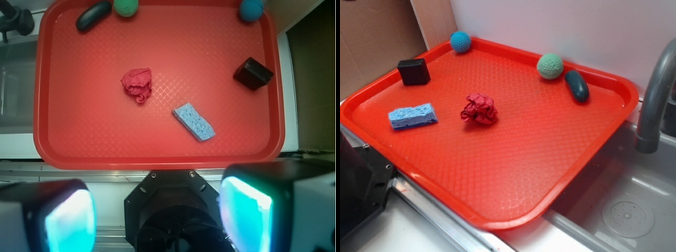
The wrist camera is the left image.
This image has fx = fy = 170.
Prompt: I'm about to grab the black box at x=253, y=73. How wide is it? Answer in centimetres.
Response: 4.9

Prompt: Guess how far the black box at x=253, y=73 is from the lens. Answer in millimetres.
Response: 254

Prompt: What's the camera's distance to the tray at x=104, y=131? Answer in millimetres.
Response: 283

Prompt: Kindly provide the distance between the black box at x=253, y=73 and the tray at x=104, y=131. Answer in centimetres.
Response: 24.9

